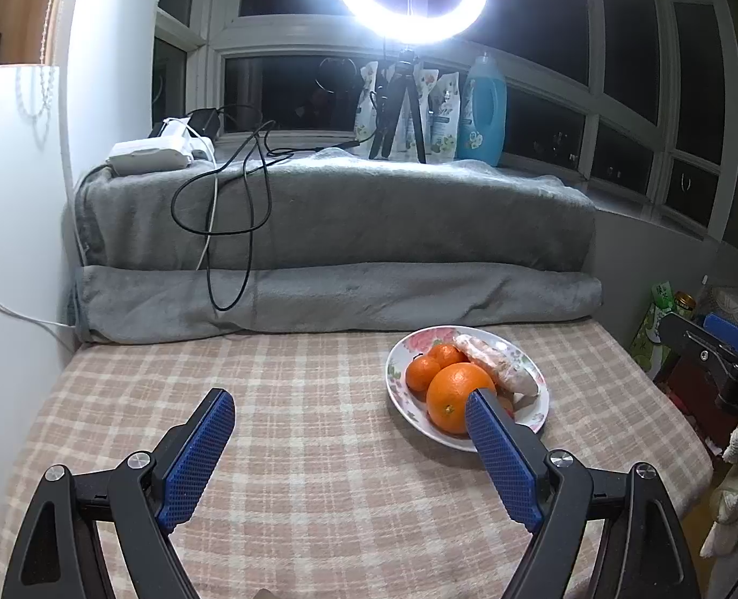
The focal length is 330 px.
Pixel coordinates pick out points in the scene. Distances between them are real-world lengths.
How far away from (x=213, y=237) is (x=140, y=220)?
108mm

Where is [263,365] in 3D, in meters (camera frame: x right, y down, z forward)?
(-0.119, 0.075, 0.357)

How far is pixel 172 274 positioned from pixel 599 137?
1.76 metres

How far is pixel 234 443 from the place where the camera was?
0.865ft

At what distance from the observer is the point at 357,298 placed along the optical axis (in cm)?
41.1

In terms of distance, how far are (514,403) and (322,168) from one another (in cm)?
34.7

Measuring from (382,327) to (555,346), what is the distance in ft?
0.86

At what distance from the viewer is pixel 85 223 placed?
0.32 metres

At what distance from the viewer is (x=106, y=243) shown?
13.63 inches

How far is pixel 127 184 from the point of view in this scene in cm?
32.5

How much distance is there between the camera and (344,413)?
1.024ft

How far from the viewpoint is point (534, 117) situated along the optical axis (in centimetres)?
111.4

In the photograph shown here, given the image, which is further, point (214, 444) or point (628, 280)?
point (628, 280)

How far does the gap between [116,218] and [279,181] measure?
23.1 cm

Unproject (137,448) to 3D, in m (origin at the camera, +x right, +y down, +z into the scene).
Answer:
(-0.216, 0.141, 0.230)

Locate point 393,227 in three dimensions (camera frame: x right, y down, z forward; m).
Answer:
(0.033, -0.094, 0.425)

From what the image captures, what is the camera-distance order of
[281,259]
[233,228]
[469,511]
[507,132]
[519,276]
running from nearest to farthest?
1. [469,511]
2. [233,228]
3. [281,259]
4. [519,276]
5. [507,132]

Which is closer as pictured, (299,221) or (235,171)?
(235,171)

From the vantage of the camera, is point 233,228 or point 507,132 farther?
point 507,132

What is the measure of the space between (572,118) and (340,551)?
66.04 inches

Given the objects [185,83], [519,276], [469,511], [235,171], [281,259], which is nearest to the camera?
[469,511]

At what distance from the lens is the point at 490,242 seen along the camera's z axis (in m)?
0.46

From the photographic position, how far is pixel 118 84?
14.01 inches
